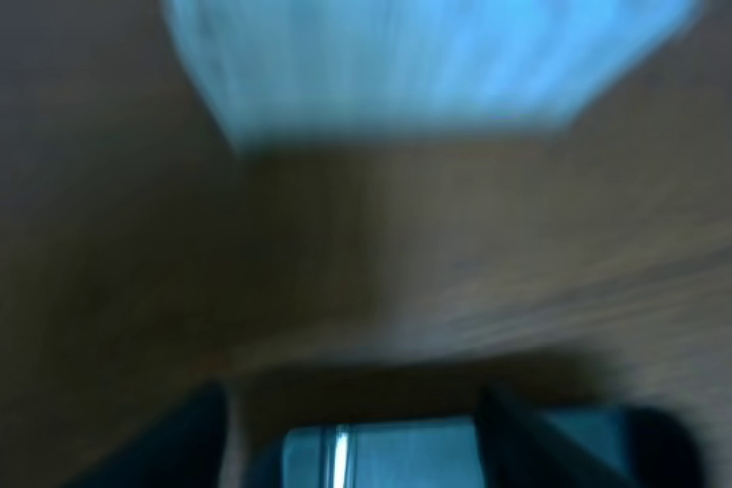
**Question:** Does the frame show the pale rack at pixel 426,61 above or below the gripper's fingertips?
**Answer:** In the frame, the pale rack at pixel 426,61 is above the gripper's fingertips.

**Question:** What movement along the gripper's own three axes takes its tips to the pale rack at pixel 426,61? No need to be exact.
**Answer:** Shift 3 centimetres right, 6 centimetres up and 15 centimetres forward.

